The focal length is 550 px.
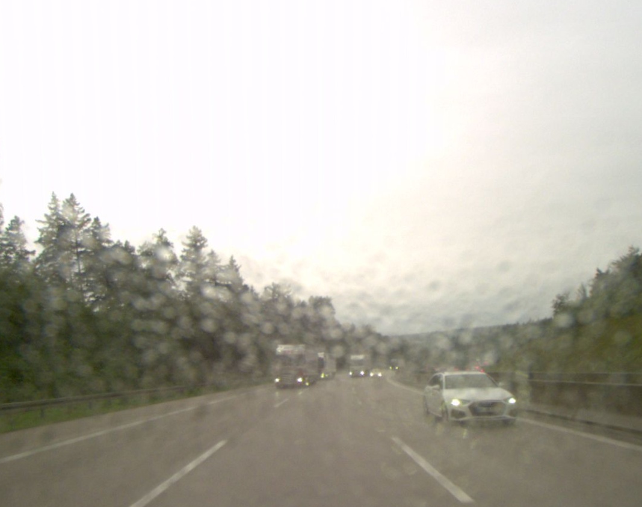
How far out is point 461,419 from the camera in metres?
17.2

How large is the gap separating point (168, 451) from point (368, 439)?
185 inches

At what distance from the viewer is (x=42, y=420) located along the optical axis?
60.0 ft

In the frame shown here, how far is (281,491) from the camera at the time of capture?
7024 millimetres

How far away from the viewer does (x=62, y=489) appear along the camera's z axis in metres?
7.47

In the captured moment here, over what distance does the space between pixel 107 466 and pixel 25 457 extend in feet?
8.14

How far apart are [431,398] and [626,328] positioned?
67118mm

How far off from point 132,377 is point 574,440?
1167 inches

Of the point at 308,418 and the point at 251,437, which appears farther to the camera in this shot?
the point at 308,418

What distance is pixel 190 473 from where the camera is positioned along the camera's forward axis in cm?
846

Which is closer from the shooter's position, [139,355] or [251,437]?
[251,437]

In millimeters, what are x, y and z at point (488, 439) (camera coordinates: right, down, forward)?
(3843, 4281, 12111)

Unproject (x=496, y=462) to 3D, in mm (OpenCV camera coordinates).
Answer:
(3118, 3694, 9256)

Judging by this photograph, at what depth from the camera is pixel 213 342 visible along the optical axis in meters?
59.2

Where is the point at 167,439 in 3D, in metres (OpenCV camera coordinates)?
(-3.87, 4.63, 12.91)

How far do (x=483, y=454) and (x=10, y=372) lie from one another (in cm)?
2319

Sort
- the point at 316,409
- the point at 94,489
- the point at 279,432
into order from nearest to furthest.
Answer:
the point at 94,489 < the point at 279,432 < the point at 316,409

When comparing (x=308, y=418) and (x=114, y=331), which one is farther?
(x=114, y=331)

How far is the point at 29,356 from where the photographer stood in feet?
92.5

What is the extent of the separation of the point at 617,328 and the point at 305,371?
165 feet

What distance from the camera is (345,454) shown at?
1034cm

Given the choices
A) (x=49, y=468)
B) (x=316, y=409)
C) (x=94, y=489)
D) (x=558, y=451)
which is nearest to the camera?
(x=94, y=489)

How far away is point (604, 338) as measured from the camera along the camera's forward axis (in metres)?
75.2
